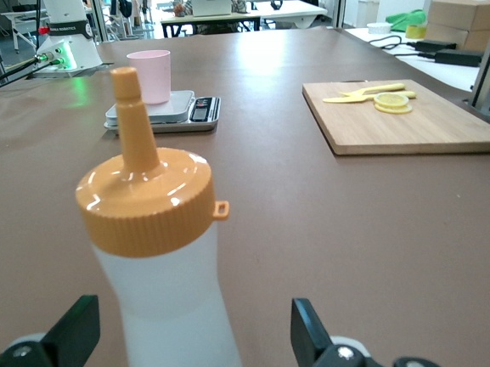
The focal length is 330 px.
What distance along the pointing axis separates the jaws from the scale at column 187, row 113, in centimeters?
About 42.4 centimeters.

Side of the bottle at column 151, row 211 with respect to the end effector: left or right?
Left.

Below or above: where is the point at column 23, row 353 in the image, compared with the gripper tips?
Below.

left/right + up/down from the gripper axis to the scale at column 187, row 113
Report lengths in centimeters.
4.2 centimeters to the left, 13.5 centimeters up.

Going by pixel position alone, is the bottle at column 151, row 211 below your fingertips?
No.

